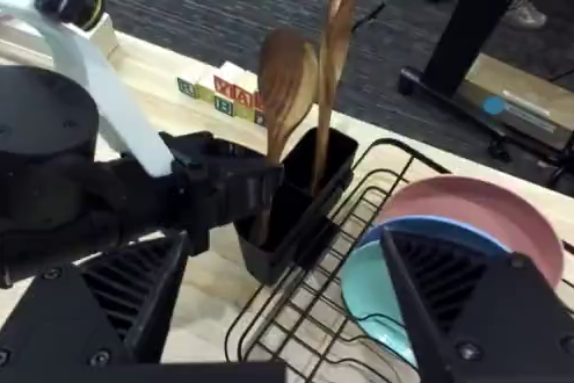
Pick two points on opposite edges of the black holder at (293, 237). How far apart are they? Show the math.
Real size ≈ 17.4 cm
Edges: (251, 273), (355, 140)
Size in the image = sqrt((355 - 251)^2 + (273 - 140)^2) = 169 px
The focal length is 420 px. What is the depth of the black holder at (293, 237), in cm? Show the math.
Distance = focal length * real size / size in the image = 420 * 17.4 / 169 = 43.2 cm
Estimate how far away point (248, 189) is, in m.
0.31
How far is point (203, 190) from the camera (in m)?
0.28
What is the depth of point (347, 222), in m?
0.54
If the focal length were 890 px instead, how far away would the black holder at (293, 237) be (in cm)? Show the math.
Distance = focal length * real size / size in the image = 890 * 17.4 / 169 = 91.6 cm
